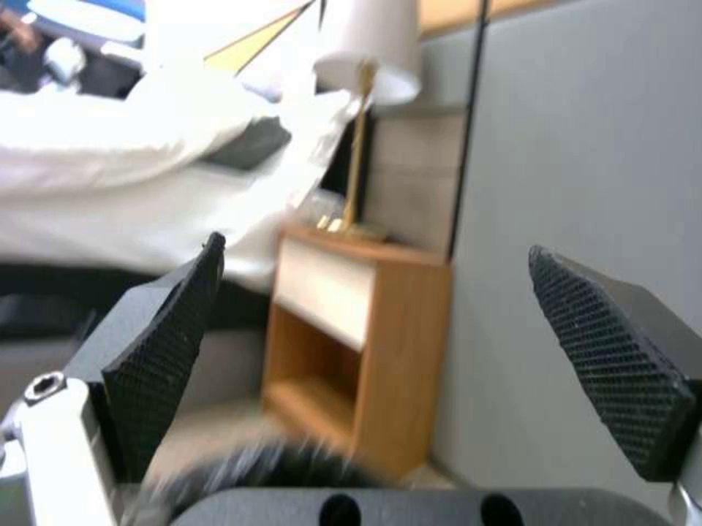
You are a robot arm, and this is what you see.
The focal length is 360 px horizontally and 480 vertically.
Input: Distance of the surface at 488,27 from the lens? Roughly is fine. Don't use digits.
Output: nine hundred sixteen millimetres
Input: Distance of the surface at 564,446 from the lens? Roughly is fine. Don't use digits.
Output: seven hundred thirty-nine millimetres
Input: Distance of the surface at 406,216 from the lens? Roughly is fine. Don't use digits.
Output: one thousand one hundred two millimetres
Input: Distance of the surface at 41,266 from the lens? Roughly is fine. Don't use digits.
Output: seven hundred forty-nine millimetres
